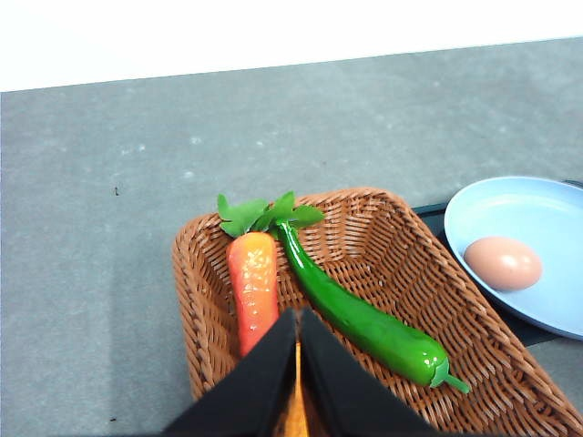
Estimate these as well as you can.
Tell me: the spot at <273, 355> or the spot at <208, 121>, which is nearer the camera?
Answer:
The spot at <273, 355>, I think.
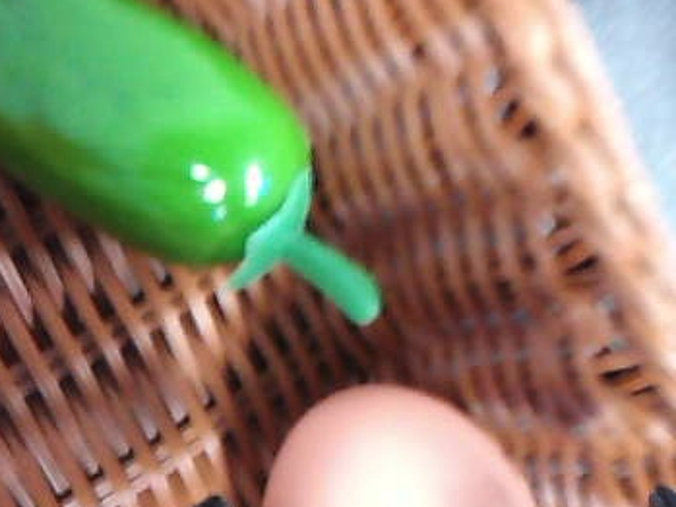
Tell me: the spot at <229, 192> or the spot at <82, 420>, which is nearer the camera?
Answer:
The spot at <229, 192>, I think.
